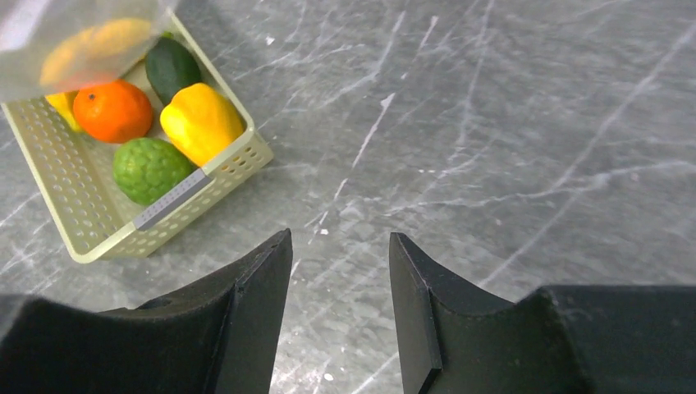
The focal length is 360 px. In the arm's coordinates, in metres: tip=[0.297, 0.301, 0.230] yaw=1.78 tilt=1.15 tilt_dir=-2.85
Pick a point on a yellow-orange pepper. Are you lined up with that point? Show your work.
Yellow-orange pepper: at (199, 118)
Spot straight below the gripper: (389, 272)
Error right in the image ≈ -0.182 m
Error up in the image ≈ 0.150 m
Image right, in the arm's axes = (cos(yaw), sin(yaw)) = (cos(1.78), sin(1.78)) = (-0.208, 0.978)
Image up, in the arm's axes = (-sin(yaw), cos(yaw)) = (-0.978, -0.208)
Move = error right * image right + error up * image up = -0.182 * (-0.208, 0.978) + 0.150 * (-0.978, -0.208) = (-0.109, -0.209) m
Goal = tip + move = (0.297, 0.301) + (-0.109, -0.209) = (0.188, 0.092) m
Length of the move = sqrt((-0.109)^2 + (-0.209)^2) = 0.236 m
Lined up (within 0.02 m)? 0.236 >= 0.02, so no
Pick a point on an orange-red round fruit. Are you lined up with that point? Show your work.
Orange-red round fruit: at (112, 107)
Spot straight below the gripper: (389, 272)
Error right in the image ≈ -0.290 m
Error up in the image ≈ 0.175 m
Image right, in the arm's axes = (cos(yaw), sin(yaw)) = (cos(1.78), sin(1.78)) = (-0.208, 0.978)
Image up, in the arm's axes = (-sin(yaw), cos(yaw)) = (-0.978, -0.208)
Move = error right * image right + error up * image up = -0.290 * (-0.208, 0.978) + 0.175 * (-0.978, -0.208) = (-0.111, -0.320) m
Goal = tip + move = (0.297, 0.301) + (-0.111, -0.320) = (0.186, -0.019) m
Length of the move = sqrt((-0.111)^2 + (-0.320)^2) = 0.339 m
Lined up (within 0.02 m)? 0.339 >= 0.02, so no
